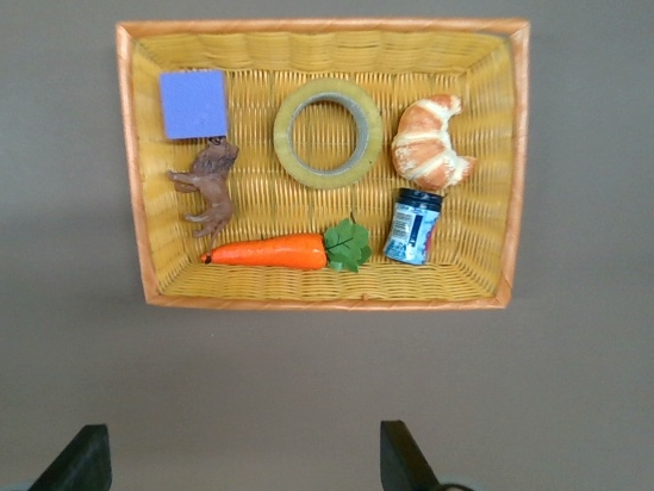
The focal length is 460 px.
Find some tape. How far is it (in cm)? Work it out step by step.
Pixel: (341, 92)
Edges: (328, 78), (328, 188)
Apparent size = 188 - 78 = 110 px
Physical size ≈ 11.4 cm
Depth = focal length × physical size / apparent size = 460 × 11.4 / 110 = 47.7 cm
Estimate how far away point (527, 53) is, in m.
0.43
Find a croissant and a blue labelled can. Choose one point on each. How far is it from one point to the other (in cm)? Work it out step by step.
Croissant: pixel (425, 159), depth ≈ 47.3 cm
Blue labelled can: pixel (418, 209), depth ≈ 48.7 cm
Difference across the image ≈ 5.0 cm
Depth difference = 48.7 - 47.3 = 1.4 cm
Distance = √(difference across the image² + depth difference²) = √(5.0² + 1.4²) = 5.2 cm
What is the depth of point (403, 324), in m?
0.56
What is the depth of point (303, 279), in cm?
51.8
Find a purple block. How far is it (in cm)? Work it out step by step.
Pixel: (193, 95)
Edges: (191, 72), (195, 137)
Apparent size = √((195 - 191)² + (137 - 72)²) = 65 px
Physical size ≈ 6.0 cm
Depth = focal length × physical size / apparent size = 460 × 6.0 / 65 = 42.5 cm
